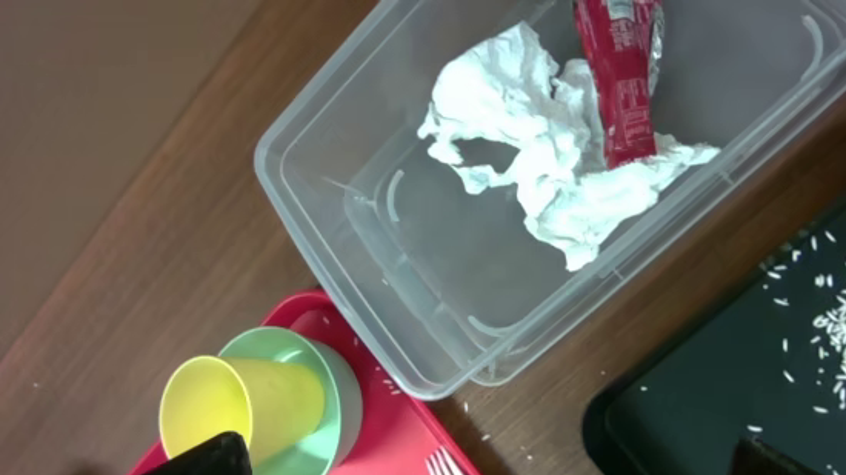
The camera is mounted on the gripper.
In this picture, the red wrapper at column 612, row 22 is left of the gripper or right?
right
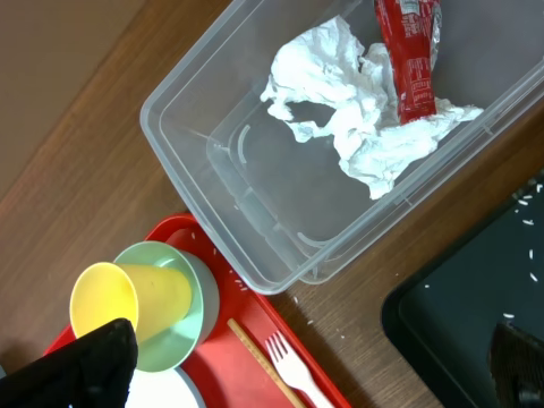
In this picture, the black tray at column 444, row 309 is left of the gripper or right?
right
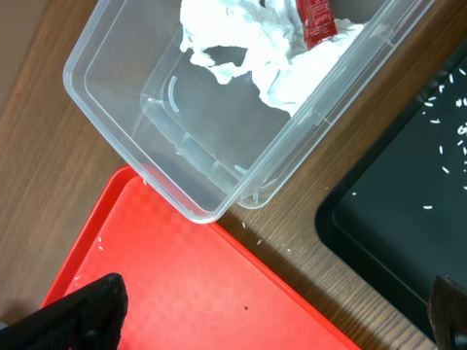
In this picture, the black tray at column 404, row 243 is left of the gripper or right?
right
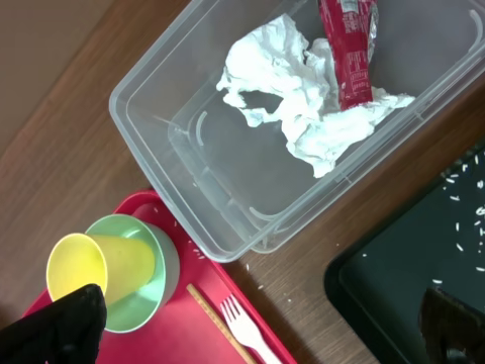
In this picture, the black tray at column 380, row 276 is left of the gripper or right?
right
